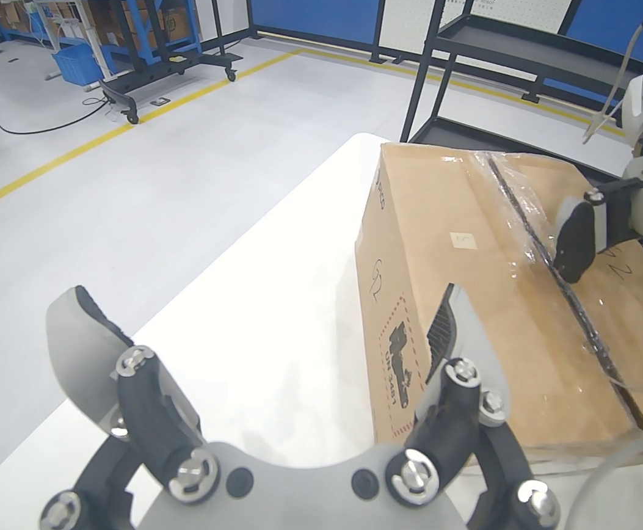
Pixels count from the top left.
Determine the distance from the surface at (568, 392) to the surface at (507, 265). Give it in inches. The distance from the surface at (568, 392) to the surface at (507, 265) is 3.8 inches.
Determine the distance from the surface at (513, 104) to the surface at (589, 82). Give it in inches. The distance from the surface at (513, 104) to the surface at (589, 82) is 85.0 inches.
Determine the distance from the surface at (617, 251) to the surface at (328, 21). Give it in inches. The distance from the surface at (617, 251) to the surface at (328, 21) is 139.9 inches.
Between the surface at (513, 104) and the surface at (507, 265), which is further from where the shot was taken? Comparing the surface at (507, 265) with the surface at (513, 104), the object at greater depth is the surface at (513, 104).
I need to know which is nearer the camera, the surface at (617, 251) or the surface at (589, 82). Of the surface at (589, 82) and the surface at (617, 251), the one nearer the lens is the surface at (617, 251).
